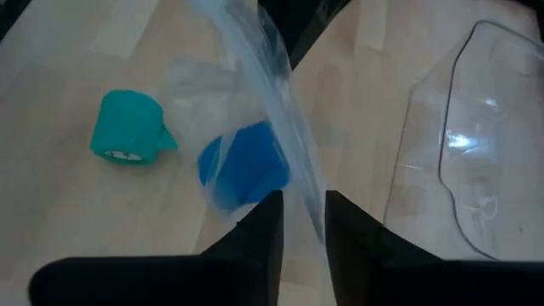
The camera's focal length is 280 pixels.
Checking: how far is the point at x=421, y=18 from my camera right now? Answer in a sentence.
The range from the camera to the point at x=421, y=18 is 438 millimeters.
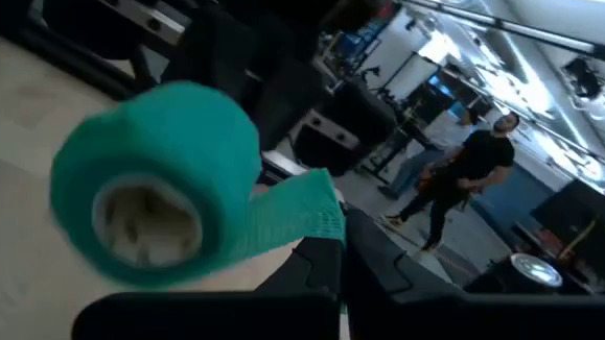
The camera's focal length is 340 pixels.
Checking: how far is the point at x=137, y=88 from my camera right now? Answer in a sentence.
The range from the camera to the point at x=137, y=88 is 555 millimeters.
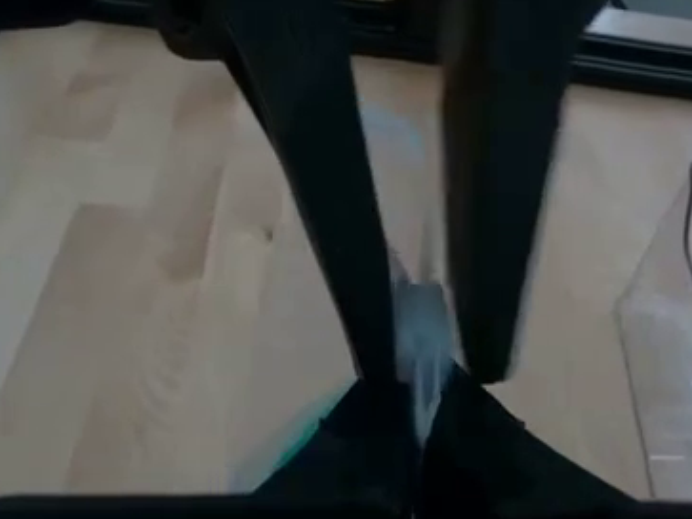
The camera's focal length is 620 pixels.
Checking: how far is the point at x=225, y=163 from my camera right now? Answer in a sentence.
The range from the camera to the point at x=225, y=163 is 445 millimeters.
